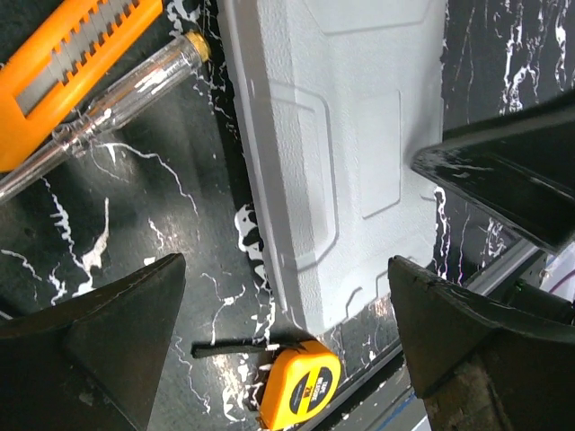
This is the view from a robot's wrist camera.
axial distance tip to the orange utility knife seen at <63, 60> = 47 mm.
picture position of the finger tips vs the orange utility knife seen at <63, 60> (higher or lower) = Lower.
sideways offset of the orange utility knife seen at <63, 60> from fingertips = 83 mm left.
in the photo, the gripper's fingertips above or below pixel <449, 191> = Below.
